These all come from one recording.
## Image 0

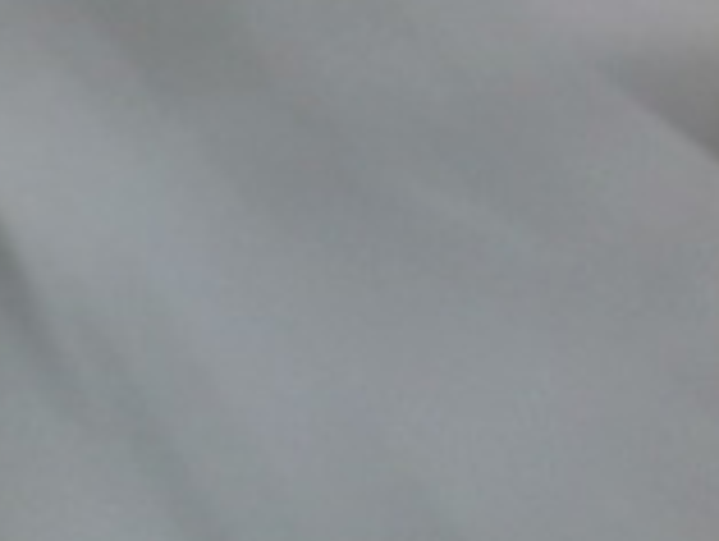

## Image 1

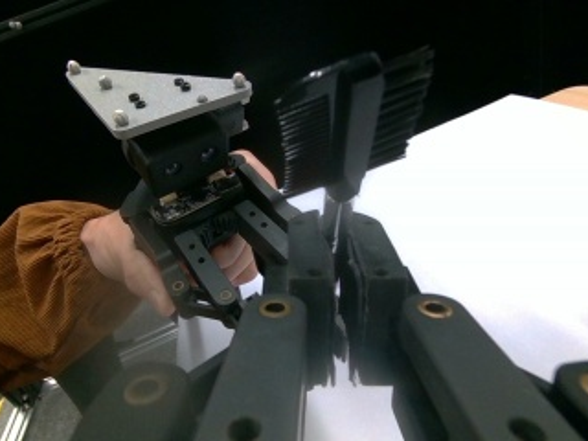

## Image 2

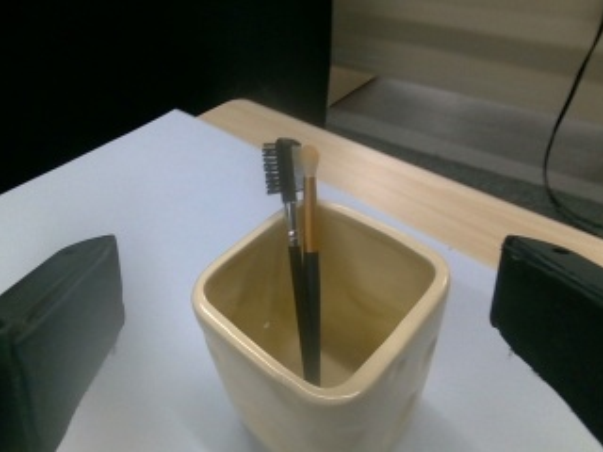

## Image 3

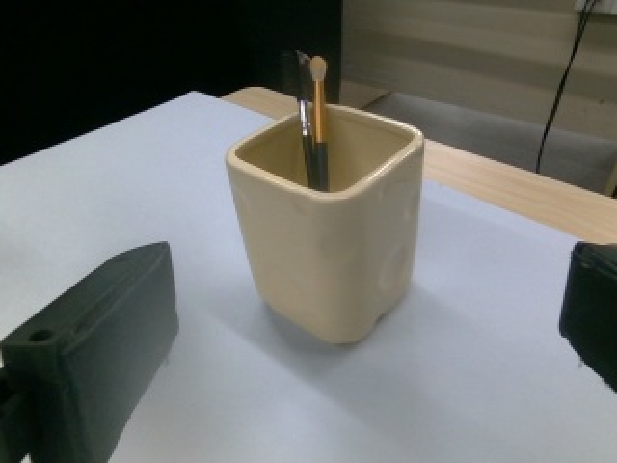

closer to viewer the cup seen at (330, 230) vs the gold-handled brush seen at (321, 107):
the cup
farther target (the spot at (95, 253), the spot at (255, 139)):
the spot at (95, 253)
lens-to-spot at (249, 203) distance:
0.212 meters
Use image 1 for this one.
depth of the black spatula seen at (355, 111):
0.073 meters
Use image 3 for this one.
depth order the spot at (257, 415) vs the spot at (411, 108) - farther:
the spot at (411, 108)
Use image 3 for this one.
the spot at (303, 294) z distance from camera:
0.224 meters
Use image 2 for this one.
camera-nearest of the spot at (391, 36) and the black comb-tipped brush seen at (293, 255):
the black comb-tipped brush seen at (293, 255)
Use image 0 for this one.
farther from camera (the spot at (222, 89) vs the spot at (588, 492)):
the spot at (222, 89)
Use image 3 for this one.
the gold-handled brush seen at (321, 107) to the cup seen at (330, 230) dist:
0.092 meters
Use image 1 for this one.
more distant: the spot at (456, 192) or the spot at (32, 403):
the spot at (32, 403)
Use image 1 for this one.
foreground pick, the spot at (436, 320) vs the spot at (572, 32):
the spot at (436, 320)
